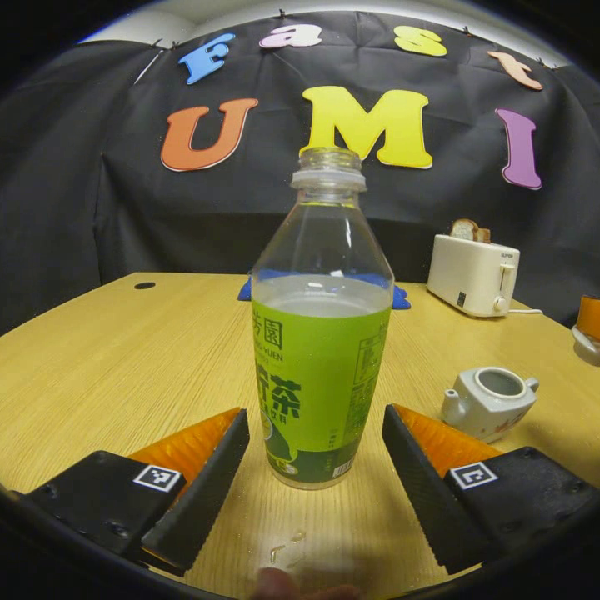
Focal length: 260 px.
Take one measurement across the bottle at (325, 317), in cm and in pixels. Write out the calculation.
True size: about 5.3 cm
Opposite edges: (254, 319), (389, 316)
Apparent size = sqrt((389 - 254)^2 + (319 - 316)^2) = 135 px
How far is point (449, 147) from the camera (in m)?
0.500
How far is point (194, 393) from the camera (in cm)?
21.2
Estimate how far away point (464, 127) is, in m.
0.463
